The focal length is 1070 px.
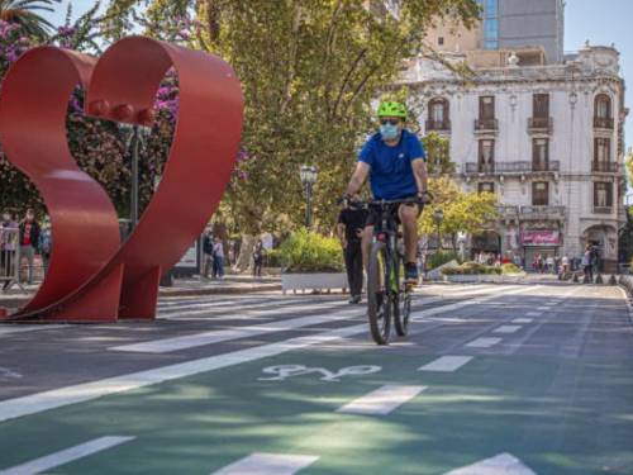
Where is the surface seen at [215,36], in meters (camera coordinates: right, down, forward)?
(-3.43, -6.86, 36.57)

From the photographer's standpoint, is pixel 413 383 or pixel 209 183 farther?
pixel 209 183

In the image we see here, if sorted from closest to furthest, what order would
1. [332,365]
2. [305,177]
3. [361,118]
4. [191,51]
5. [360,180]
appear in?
[332,365] < [360,180] < [191,51] < [305,177] < [361,118]

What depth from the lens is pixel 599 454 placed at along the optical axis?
4210 millimetres

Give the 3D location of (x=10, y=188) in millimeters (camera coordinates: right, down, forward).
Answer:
(-7457, -1204, 26128)

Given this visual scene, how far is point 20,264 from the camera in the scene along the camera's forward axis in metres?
19.9

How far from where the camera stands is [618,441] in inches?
177

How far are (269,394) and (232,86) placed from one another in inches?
243

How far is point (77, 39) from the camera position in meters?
28.2

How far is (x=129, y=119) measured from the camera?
12238 millimetres

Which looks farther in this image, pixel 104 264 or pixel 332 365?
pixel 104 264

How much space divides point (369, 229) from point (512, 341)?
1.67 meters

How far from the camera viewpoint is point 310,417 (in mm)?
4906

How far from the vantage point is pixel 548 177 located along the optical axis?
79916 mm

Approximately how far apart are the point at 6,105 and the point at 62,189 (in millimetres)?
1259

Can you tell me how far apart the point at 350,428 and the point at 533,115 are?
77.5 m

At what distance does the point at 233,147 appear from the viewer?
1131 centimetres

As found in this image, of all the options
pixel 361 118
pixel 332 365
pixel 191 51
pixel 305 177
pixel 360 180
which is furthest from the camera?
pixel 361 118

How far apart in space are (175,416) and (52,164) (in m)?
7.70

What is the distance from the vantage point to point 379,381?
6.24m

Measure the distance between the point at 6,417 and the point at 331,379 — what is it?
2.12m

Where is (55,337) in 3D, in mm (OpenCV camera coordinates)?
(-2238, 856, 9174)
